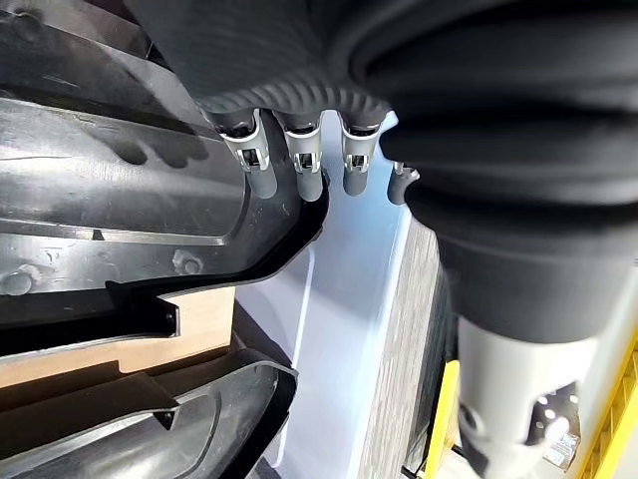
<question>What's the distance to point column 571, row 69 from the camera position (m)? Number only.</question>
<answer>0.040</answer>
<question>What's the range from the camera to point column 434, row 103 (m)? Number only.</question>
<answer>0.054</answer>
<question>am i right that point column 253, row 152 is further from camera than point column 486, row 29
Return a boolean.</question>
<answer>true</answer>
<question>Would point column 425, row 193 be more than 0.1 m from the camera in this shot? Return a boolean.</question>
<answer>false</answer>
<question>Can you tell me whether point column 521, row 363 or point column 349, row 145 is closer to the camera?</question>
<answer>point column 521, row 363</answer>
